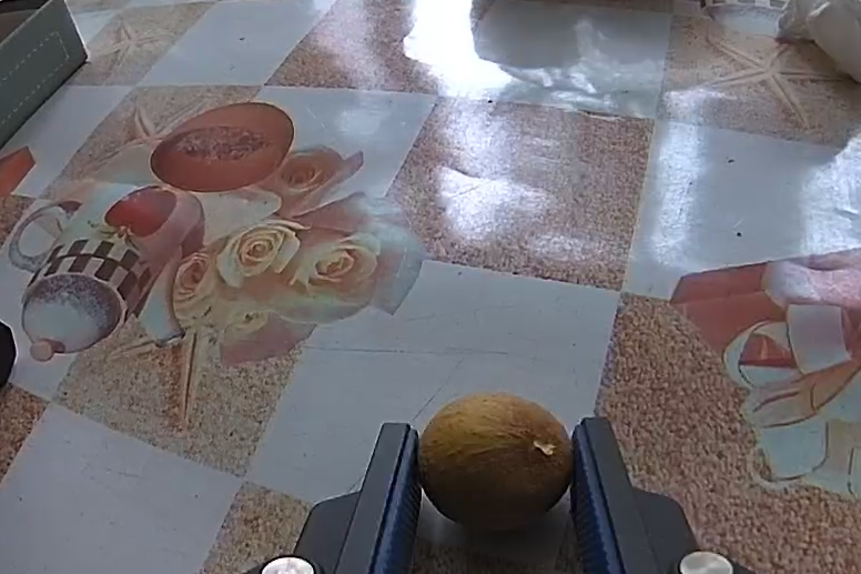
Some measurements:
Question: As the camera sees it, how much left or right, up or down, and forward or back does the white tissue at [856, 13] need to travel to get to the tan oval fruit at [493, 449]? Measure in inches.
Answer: left by 4.2 inches, then down by 4.1 inches, then back by 2.5 inches

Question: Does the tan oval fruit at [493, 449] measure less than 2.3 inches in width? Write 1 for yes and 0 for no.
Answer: 1

